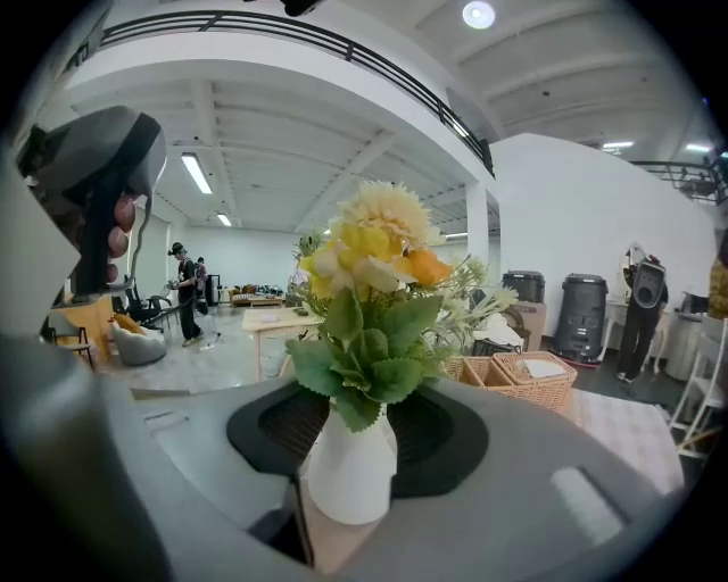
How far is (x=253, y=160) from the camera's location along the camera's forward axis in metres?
1.98

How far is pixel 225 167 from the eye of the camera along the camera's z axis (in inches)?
76.96

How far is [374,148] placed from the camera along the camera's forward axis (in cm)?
173.8

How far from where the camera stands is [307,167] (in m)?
2.36

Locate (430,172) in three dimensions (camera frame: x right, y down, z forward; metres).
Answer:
(1.103, -1.831, 2.364)

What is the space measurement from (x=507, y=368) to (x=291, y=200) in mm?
4423

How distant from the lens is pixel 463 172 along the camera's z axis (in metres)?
1.86

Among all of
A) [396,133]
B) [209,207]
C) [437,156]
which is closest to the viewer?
[396,133]

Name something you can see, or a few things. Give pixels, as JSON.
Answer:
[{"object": "white vase", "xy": [350, 467]}]

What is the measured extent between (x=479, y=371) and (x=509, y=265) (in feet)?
10.00

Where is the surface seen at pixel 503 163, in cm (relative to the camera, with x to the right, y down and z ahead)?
(266.9, -232.3, 227.4)

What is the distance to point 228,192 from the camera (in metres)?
2.67

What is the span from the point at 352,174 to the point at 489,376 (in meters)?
2.74

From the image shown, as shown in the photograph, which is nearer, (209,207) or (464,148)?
(464,148)

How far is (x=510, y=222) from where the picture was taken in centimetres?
232.9

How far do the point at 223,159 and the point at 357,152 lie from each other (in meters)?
1.98

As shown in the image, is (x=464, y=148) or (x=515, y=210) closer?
(x=464, y=148)

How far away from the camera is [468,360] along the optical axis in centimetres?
34.9
